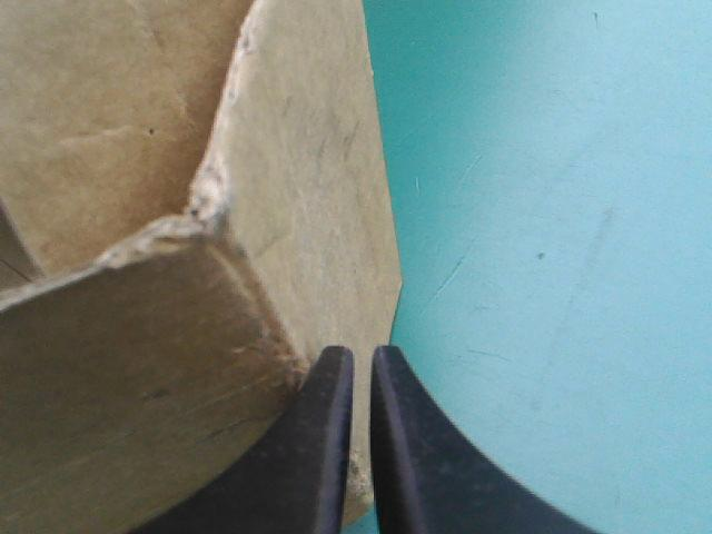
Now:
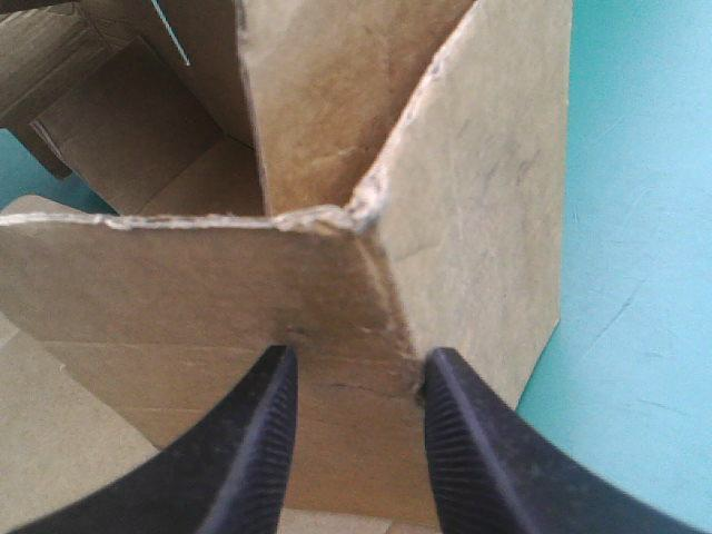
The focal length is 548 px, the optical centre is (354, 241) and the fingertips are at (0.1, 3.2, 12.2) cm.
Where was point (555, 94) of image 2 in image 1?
[360, 64]
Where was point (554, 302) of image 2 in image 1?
[395, 266]
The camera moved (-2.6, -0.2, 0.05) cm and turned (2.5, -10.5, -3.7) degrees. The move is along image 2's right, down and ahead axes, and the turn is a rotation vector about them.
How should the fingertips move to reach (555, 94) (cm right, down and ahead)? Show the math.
Same point in image 1: (360, 64)
Lens distortion: small
With the camera's turn undone = (360, 64) rotated by (-2.5, 10.5, 3.7) degrees = (472, 91)
Shift in x = 472 − 555 = -83 px
Pixels from centre = 472 − 354 = 118 px
Depth = (focal length × move right − pixels from centre × move ahead) ÷ shift = (548 × (-2.6) − 118 × 0.05) ÷ (-83) = (-1424.8 − 5.9) ÷ (-83) = -1430.7 ÷ (-83) = 17.2 cm
Right of the camera = (x − centre x) × depth ÷ focal length = (555 − 354) × 17.2 ÷ 548 = 6.3 cm
Down from the camera = (y − centre y) × depth ÷ focal length = (94 − 241) × 17.2 ÷ 548 = -4.6 cm
Offset = (right, down, depth) − fingertips = (6.3, -4.6, 17.2) − (0.1, 3.2, 12.2) = (6.2, -7.8, 5.0) cm
Would closing now pinch that exact spot? no
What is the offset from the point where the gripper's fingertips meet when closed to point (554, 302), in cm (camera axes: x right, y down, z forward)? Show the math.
Same point in image 1: (395, 266)
Lens distortion: small
With the camera's turn undone = (395, 266) rotated by (-2.5, 10.5, 3.7) degrees = (496, 297)
Shift in x = 496 − 554 = -58 px
Pixels from centre = 496 − 354 = 142 px
Depth = (focal length × move right − pixels from centre × move ahead) ÷ shift = (548 × (-2.6) − 142 × 0.05) ÷ (-58) = (-1424.8 − 7.1) ÷ (-58) = -1431.9 ÷ (-58) = 24.7 cm
Right of the camera = (x − centre x) × depth ÷ focal length = (554 − 354) × 24.7 ÷ 548 = 9.0 cm
Down from the camera = (y − centre y) × depth ÷ focal length = (302 − 241) × 24.7 ÷ 548 = 2.7 cm
Offset = (right, down, depth) − fingertips = (9.0, 2.7, 24.7) − (0.1, 3.2, 12.2) = (8.9, -0.5, 12.5) cm
Would closing now pinch that exact spot? no
